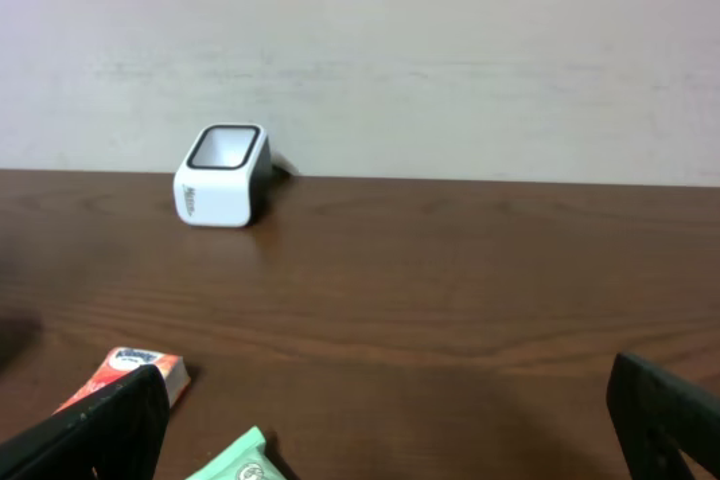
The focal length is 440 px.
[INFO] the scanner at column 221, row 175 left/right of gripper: left
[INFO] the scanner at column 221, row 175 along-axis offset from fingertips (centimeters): 38.7
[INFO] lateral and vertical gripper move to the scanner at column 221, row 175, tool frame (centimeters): 17.6 to the left / 6.1 down
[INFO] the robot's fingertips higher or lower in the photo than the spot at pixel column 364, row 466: higher
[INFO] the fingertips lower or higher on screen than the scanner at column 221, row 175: lower
